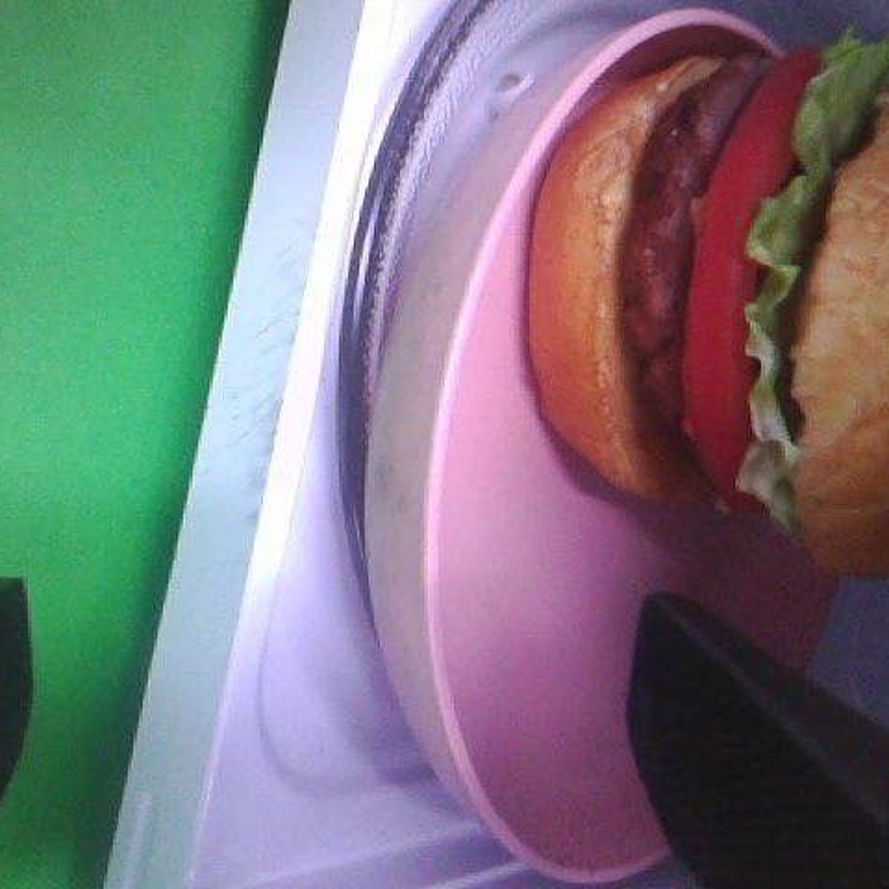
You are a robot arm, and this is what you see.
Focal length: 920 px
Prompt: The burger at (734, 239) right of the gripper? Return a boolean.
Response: true

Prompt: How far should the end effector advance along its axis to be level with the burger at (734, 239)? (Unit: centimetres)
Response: 6.4 cm.

